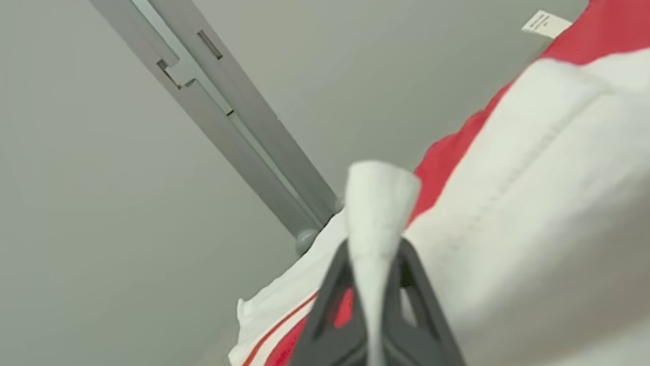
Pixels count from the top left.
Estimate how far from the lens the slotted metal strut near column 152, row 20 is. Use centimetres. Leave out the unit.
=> 63.7
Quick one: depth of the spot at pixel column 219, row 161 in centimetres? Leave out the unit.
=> 68.9
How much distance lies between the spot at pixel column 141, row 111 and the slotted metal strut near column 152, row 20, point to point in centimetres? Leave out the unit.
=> 9.7
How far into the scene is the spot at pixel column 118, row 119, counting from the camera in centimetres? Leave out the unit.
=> 63.4
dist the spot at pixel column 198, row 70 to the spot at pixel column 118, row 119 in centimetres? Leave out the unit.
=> 10.3
